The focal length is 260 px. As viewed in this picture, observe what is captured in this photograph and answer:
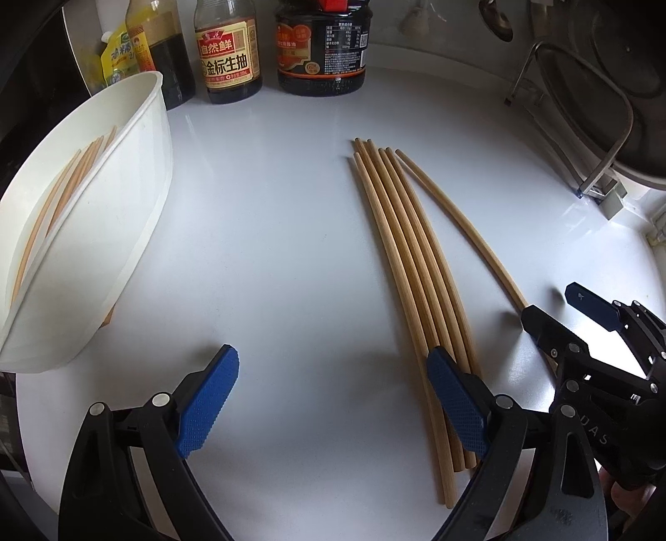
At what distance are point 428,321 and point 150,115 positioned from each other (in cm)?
19.6

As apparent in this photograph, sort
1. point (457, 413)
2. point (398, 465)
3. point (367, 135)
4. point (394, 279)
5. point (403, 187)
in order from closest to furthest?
1. point (457, 413)
2. point (398, 465)
3. point (394, 279)
4. point (403, 187)
5. point (367, 135)

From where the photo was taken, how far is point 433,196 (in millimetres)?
169

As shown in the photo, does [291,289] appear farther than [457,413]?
Yes

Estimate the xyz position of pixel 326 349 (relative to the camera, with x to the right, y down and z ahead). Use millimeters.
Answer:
(-3, 36, 123)

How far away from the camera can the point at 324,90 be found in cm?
21.6

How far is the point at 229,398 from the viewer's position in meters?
0.109

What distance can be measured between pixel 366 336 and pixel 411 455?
6.9 cm

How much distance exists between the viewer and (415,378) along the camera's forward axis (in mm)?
118

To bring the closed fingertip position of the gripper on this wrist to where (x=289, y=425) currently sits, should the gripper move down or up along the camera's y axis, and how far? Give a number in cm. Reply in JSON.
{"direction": "down", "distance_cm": 3.6}

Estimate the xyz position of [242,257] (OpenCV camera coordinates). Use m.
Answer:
(-0.052, -0.012, 0.142)

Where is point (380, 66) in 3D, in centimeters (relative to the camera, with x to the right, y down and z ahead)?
(7.1, -31.7, 28.2)

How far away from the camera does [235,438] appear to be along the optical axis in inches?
3.99

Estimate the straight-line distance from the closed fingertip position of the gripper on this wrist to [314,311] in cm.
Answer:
2.0

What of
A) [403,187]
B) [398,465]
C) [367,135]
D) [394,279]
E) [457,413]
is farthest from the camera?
[367,135]

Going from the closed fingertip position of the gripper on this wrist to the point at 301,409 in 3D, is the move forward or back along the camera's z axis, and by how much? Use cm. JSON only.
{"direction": "back", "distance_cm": 2.0}

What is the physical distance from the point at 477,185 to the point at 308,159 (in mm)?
140

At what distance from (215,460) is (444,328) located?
5.49 inches

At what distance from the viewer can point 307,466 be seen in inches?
3.86

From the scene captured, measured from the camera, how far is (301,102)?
0.218 meters

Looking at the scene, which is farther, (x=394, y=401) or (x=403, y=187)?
(x=403, y=187)

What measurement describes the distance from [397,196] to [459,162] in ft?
0.291

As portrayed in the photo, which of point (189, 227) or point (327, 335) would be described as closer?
point (327, 335)

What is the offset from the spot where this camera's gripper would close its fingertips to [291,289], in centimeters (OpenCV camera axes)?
(-2.2, -2.9, 0.5)

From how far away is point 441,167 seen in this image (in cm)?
18.4

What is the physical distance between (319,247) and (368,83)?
0.825 feet

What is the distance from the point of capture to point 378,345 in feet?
0.410
